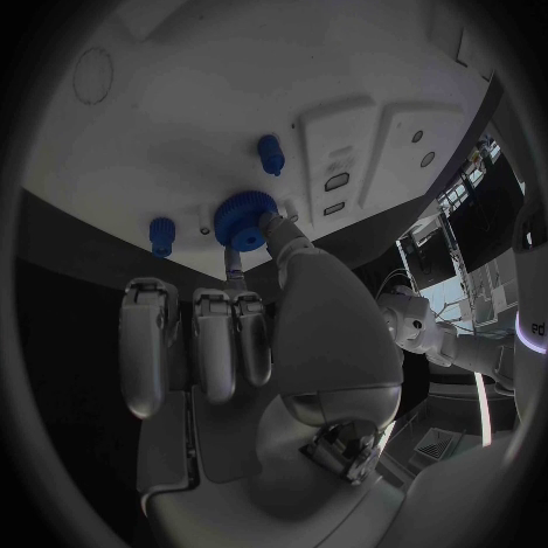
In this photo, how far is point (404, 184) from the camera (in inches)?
5.65

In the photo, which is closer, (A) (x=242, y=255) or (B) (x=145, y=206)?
(B) (x=145, y=206)

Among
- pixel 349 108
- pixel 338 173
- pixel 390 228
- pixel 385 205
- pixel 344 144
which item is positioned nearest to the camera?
pixel 349 108

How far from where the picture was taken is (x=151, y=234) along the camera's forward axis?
98mm

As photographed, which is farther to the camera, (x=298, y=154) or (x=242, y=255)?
(x=242, y=255)

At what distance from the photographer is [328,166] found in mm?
102

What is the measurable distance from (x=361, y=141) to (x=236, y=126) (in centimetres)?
8.5

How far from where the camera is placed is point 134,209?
8.3 centimetres

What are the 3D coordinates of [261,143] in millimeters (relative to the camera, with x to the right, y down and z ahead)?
(-7, -62, 81)

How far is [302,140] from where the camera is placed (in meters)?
0.084

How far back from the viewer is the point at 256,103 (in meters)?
0.062

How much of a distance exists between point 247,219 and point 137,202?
0.278 ft

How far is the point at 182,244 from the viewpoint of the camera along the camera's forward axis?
0.141 m

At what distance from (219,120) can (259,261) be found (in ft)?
0.591

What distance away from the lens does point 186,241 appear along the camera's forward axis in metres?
0.138

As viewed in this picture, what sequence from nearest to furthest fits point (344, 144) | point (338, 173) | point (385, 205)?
point (344, 144)
point (338, 173)
point (385, 205)

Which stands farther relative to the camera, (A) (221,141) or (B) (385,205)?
(B) (385,205)

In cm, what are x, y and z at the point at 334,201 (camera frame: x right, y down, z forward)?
(6.1, -5.8, 14.3)

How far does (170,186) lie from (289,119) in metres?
0.082

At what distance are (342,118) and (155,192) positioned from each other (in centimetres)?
12.4

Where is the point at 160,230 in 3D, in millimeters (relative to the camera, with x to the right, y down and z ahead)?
(-86, -26, 99)

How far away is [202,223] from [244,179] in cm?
4.0

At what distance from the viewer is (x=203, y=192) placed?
10.0 cm
